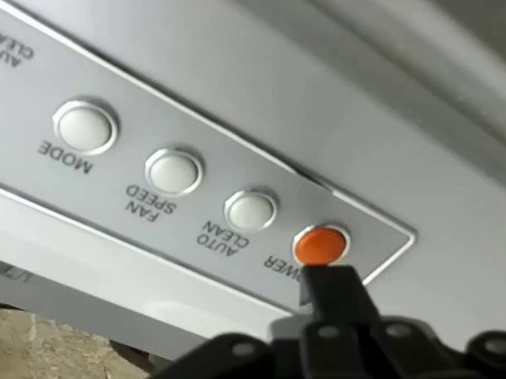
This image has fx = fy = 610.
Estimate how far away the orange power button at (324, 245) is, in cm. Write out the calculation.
Real size ≈ 1.8 cm
Opposite edges: (292, 245), (348, 245)
Apparent size = 348 - 292 = 56 px
Depth = focal length × real size / apparent size = 610 × 1.8 / 56 = 19.6 cm
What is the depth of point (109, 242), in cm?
18.1
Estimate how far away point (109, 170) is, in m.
0.165
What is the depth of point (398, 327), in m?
0.129
